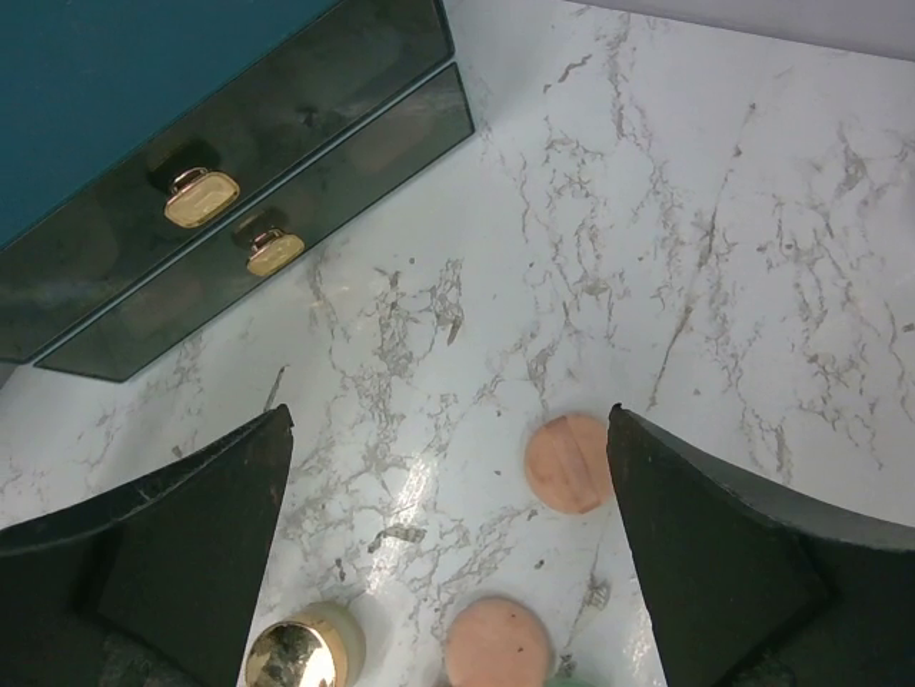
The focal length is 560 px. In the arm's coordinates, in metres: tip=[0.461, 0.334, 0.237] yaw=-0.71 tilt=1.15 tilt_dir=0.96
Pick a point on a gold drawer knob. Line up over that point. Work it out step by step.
Gold drawer knob: at (202, 192)
Spot straight below the gripper: (520, 468)
Offset right in the image ≈ -0.148 m
Offset up in the image ≈ 0.135 m
Image right, in the arm's axes = (cos(yaw), sin(yaw)) = (cos(-0.71), sin(-0.71)) = (0.758, -0.652)
Image up, in the arm's axes = (-sin(yaw), cos(yaw)) = (0.652, 0.758)
Move = offset right × image right + offset up × image up = -0.148 × (0.758, -0.652) + 0.135 × (0.652, 0.758) = (-0.024, 0.199) m
New position = tip + move = (0.461, 0.334) + (-0.024, 0.199) = (0.437, 0.533) m
Distance to move = √((-0.024)² + 0.199²) = 0.200 m
Lined up before the move (within 0.02 m)? 0.200 ≥ 0.02, so no
